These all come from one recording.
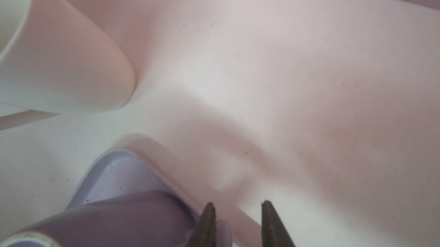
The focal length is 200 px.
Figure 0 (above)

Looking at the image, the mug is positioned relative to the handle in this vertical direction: up.
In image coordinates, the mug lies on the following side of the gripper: left.
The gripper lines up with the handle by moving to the left.
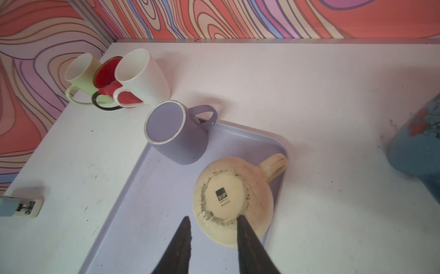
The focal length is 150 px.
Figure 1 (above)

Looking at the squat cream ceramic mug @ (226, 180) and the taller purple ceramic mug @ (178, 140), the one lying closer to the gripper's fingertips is the squat cream ceramic mug.
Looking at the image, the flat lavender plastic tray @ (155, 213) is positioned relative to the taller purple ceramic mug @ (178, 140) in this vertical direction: down.
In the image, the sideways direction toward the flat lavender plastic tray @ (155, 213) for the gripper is left.
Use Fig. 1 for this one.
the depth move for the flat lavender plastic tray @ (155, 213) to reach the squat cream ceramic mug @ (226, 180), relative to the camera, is closer
